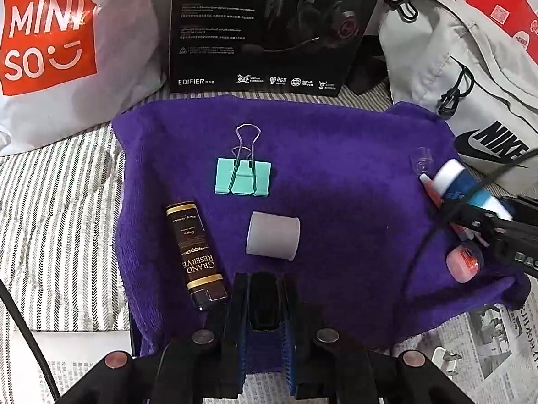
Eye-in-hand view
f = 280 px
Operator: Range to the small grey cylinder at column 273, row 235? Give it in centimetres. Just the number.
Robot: 17.6
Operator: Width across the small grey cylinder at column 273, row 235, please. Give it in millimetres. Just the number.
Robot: 33
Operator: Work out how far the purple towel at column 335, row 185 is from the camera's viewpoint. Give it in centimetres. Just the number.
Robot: 24.2
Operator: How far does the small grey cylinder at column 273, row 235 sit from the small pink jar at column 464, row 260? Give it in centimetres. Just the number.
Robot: 17.8
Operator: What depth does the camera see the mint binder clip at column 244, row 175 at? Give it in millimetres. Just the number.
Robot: 213
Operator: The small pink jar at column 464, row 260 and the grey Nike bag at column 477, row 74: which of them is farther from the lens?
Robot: grey Nike bag
